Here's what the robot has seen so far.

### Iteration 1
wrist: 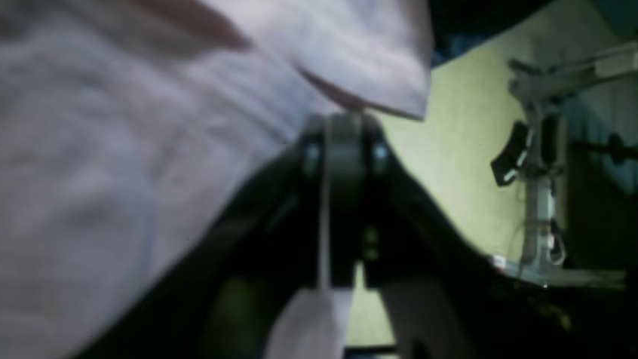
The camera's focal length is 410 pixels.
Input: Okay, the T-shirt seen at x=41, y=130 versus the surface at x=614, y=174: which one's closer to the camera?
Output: the T-shirt seen at x=41, y=130

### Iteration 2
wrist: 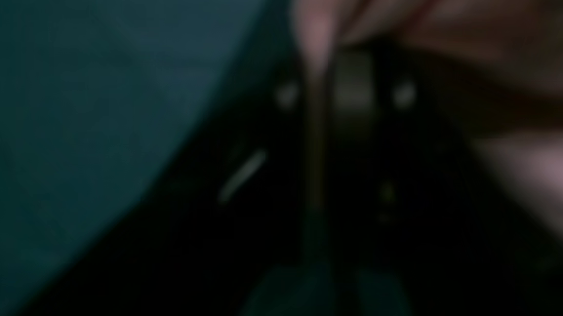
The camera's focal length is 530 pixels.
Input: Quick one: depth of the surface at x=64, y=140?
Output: 16.3 cm
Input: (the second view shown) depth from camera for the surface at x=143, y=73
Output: 16.3 cm
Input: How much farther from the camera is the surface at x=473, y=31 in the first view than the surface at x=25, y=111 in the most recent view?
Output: 62.4 cm
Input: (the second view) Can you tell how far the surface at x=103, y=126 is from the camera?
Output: 16.4 cm
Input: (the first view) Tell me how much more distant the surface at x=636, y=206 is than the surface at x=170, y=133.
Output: 249.3 cm
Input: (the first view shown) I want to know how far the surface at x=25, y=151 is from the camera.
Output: 10.1 cm
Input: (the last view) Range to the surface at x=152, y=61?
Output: 16.2 cm
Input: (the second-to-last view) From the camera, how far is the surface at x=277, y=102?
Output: 14.3 cm
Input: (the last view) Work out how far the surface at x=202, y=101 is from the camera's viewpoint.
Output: 16.5 cm
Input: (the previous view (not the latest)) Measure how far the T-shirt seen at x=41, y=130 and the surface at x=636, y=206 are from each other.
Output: 334.1 cm
